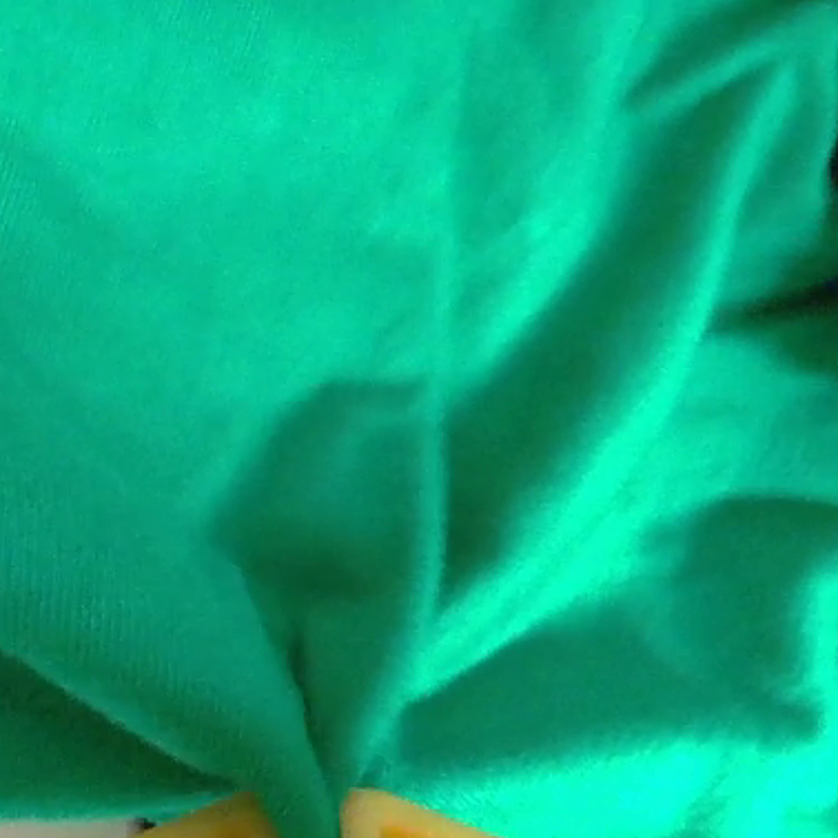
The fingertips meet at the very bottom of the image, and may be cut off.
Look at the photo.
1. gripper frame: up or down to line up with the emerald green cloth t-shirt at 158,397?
up
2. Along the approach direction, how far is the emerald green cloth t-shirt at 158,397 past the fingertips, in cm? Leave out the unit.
3.3
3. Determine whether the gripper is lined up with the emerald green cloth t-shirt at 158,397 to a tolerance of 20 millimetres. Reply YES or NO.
NO.
